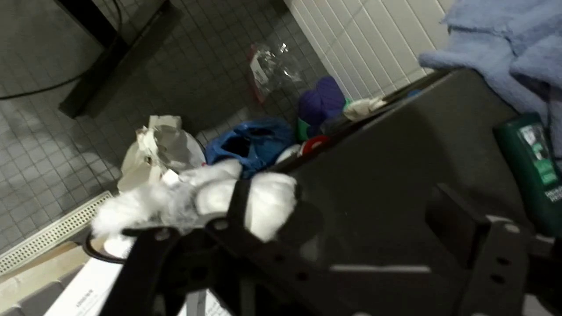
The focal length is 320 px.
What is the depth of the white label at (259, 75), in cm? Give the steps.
Actual size ≈ 10.2 cm
Edge pixels: (252, 60), (264, 84)
Size in pixels = √((264 - 252)² + (84 - 60)²) = 27 px
Depth = focal length × actual size / size in pixels = 320 × 10.2 / 27 = 120.9 cm
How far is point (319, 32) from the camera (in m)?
1.185
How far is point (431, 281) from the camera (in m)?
0.091
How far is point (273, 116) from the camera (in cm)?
129.0
